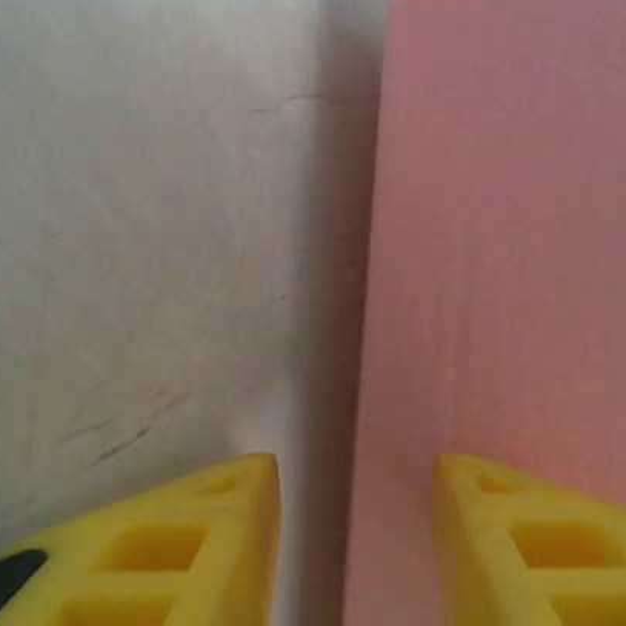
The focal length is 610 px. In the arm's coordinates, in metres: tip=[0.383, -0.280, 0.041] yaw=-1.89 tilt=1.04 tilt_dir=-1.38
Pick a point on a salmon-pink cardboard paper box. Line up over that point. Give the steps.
Salmon-pink cardboard paper box: at (609, 309)
Going straight down, the gripper lands at: (259, 462)
Gap right in the picture ≈ 0.019 m
Gap up in the picture ≈ 0.027 m
Picture right, in the arm's axes = (cos(yaw), sin(yaw)) = (cos(-1.89), sin(-1.89)) = (-0.314, -0.949)
Picture up, in the arm's axes = (-sin(yaw), cos(yaw)) = (0.949, -0.314)
Move = gap right × picture right + gap up × picture up = 0.019 × (-0.314, -0.949) + 0.027 × (0.949, -0.314) = (0.020, -0.027) m
New position = tip + move = (0.383, -0.280) + (0.020, -0.027) = (0.403, -0.307) m
Distance to move = √(0.020² + (-0.027)²) = 0.034 m
Lined up already (within 0.02 m)? 0.034 ≥ 0.02, so no
